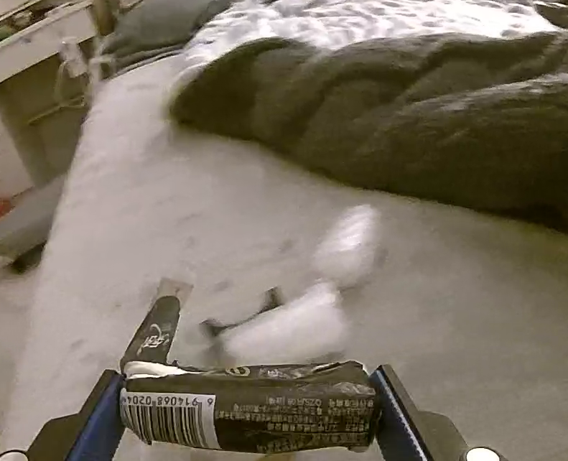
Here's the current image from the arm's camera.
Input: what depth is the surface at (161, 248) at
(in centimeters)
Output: 36.1 cm
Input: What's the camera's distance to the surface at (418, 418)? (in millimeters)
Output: 89 mm
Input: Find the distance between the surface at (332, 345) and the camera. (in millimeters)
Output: 234 mm
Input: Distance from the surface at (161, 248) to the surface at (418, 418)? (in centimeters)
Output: 30.4 cm
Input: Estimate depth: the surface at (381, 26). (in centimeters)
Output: 71.7 cm
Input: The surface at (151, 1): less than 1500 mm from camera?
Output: Yes
